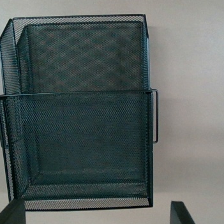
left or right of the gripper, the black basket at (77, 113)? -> left
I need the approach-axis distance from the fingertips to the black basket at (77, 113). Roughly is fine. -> 38 centimetres
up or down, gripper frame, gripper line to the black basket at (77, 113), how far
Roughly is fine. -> 2 centimetres up
